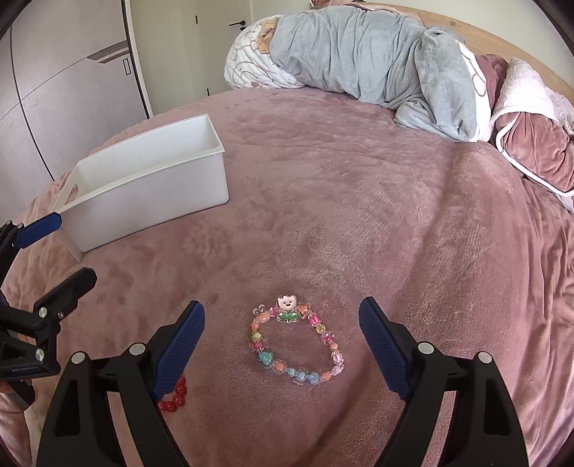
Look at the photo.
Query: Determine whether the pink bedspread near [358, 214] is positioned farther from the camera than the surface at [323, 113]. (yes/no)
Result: No
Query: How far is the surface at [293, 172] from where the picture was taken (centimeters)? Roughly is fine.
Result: Depth: 37 cm.
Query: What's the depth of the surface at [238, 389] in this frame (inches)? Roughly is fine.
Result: The depth is 6 in.
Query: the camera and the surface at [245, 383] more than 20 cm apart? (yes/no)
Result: No
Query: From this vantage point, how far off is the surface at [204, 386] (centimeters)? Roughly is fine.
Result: 15 cm from the camera.
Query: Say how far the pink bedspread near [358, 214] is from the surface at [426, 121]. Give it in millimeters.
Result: roughly 470 mm
